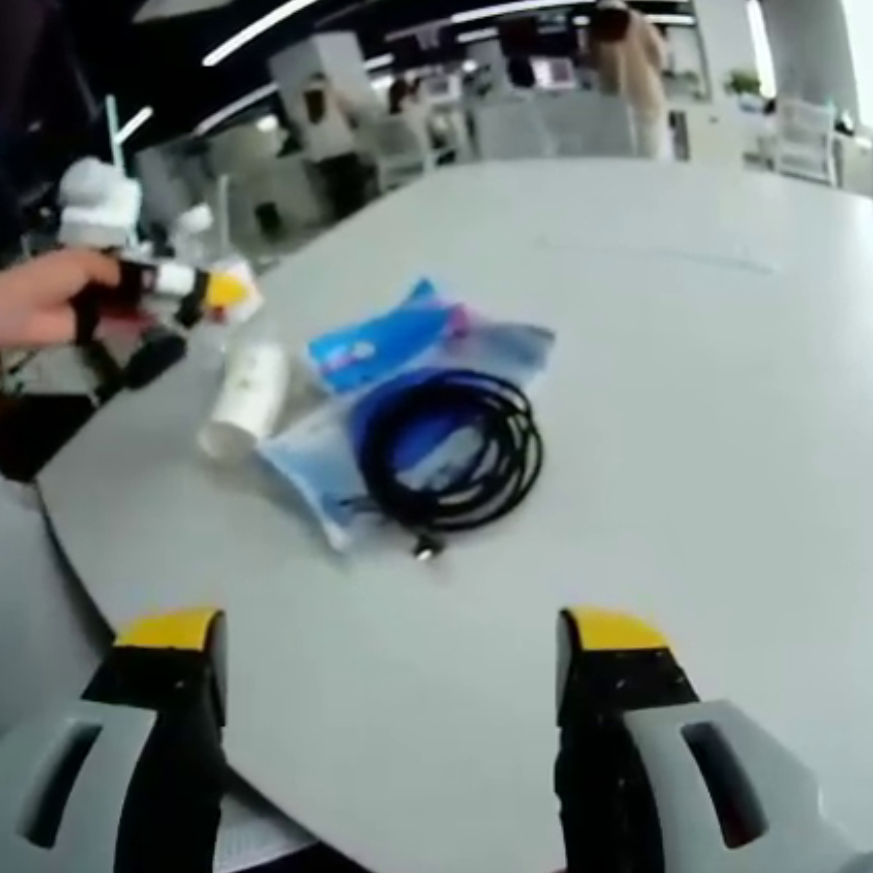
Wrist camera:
In a horizontally flipped print of this photo, which half, left or right, should you tell a friend to check for the white tube at 244,399? Format: JSON

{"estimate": "right"}

Which one, the packets at 389,347 or the white tube at 244,399, is not the leftmost of the two? Format: JSON

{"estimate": "the packets"}

